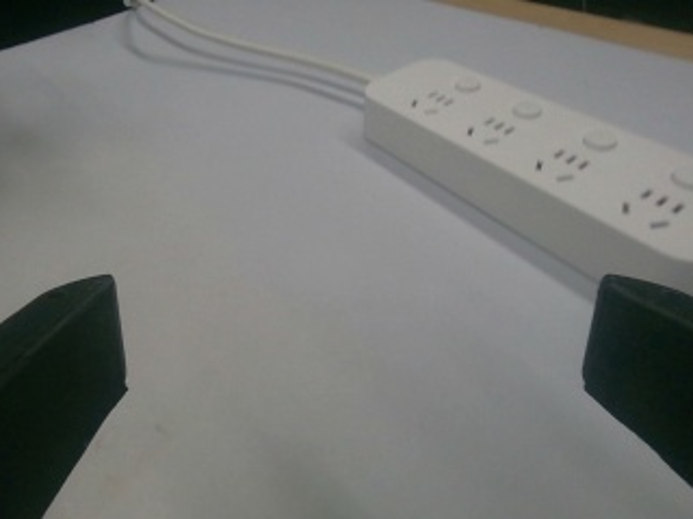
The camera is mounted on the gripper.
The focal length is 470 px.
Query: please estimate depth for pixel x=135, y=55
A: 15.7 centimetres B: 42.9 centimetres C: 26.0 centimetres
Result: B
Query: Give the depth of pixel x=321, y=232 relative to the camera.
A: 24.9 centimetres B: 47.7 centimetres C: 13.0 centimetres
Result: A
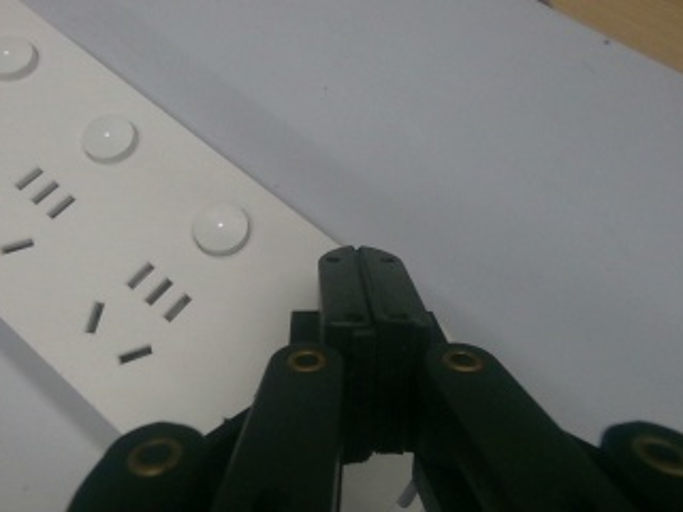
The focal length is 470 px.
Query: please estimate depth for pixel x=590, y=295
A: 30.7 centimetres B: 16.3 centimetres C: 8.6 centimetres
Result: B
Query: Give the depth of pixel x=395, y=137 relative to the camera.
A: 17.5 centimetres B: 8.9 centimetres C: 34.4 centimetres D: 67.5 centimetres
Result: A
